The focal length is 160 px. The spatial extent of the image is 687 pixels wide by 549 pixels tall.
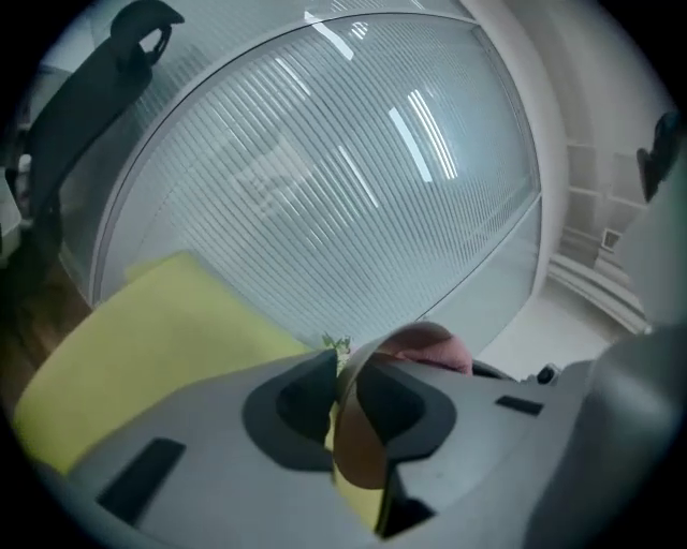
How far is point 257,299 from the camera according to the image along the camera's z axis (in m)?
0.460

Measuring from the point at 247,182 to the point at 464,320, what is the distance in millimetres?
1134

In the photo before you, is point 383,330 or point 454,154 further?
point 383,330

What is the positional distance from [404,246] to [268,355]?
1.694 ft

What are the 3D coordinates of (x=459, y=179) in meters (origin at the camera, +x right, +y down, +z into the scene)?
(0.414, -0.333, 0.453)

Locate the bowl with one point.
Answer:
(355,449)

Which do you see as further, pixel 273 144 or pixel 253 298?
pixel 253 298

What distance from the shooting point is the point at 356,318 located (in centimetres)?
58.2

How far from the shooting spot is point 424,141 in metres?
0.376

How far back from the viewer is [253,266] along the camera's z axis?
16.62 inches

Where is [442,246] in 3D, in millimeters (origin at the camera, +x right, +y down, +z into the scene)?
(373, -102, 546)

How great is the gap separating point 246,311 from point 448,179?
0.764 m

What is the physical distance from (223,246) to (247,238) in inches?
2.88

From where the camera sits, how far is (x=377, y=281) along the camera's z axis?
538mm

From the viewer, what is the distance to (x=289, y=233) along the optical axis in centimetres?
41.1

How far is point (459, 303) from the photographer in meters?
0.697

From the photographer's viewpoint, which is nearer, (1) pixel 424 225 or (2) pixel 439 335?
(2) pixel 439 335

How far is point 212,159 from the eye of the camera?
0.284 m
